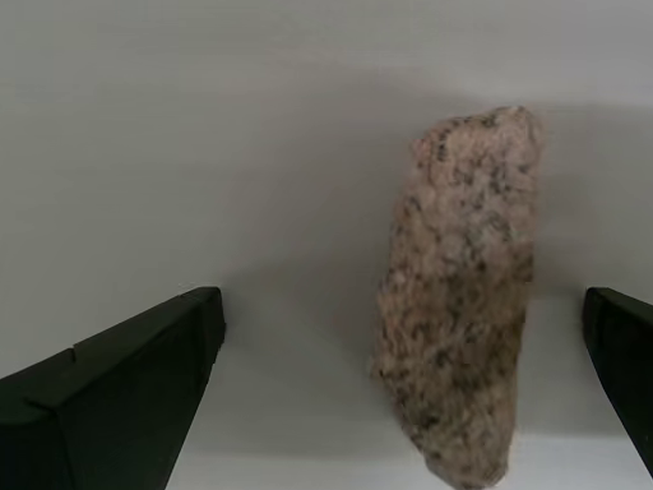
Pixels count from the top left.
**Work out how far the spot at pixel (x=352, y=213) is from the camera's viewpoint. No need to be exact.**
11 centimetres

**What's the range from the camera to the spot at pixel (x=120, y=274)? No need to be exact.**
12 centimetres

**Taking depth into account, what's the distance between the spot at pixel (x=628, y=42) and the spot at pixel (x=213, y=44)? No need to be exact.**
10 centimetres

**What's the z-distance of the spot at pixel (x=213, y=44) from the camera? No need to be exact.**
12 centimetres

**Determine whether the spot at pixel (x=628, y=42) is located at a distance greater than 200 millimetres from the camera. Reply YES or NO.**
NO

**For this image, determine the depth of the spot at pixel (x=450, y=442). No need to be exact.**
8 centimetres

